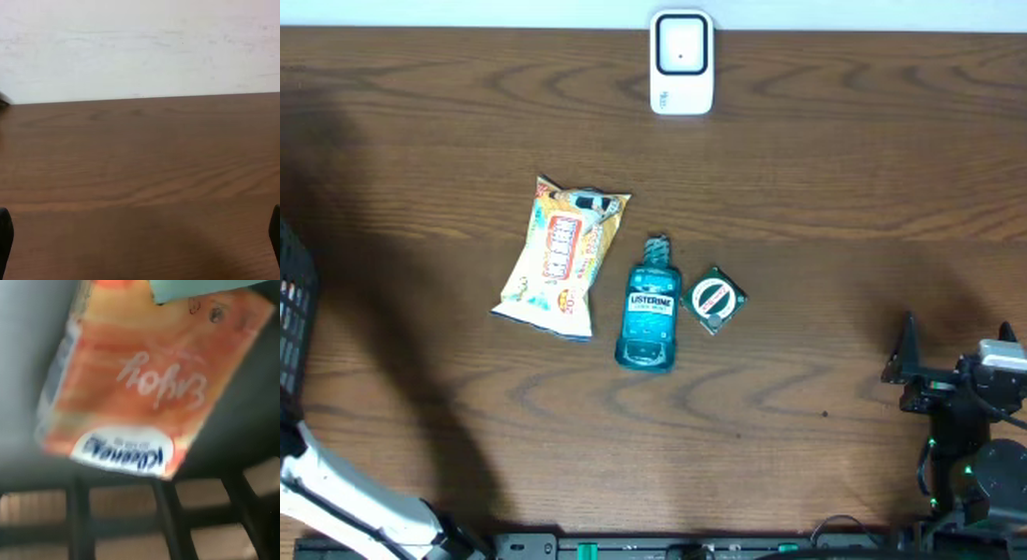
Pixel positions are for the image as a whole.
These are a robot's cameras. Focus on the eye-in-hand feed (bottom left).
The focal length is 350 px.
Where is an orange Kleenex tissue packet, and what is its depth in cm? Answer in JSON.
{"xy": [148, 387], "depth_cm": 10.6}
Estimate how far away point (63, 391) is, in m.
0.10
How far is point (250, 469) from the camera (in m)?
0.14
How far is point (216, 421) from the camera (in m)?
0.14
